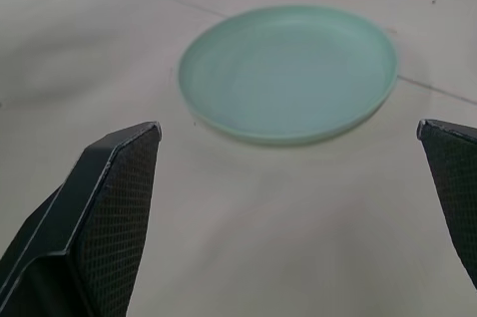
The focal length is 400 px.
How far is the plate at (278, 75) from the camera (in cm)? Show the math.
Actual size ≈ 19.0 cm
Edges: (178, 75), (396, 75)
Size in the image = 396 - 178 = 218 px
Distance = focal length * actual size / size in the image = 400 * 19.0 / 218 = 34.9 cm
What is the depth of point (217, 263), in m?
0.24
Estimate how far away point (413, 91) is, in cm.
32.6
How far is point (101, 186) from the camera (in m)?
0.07
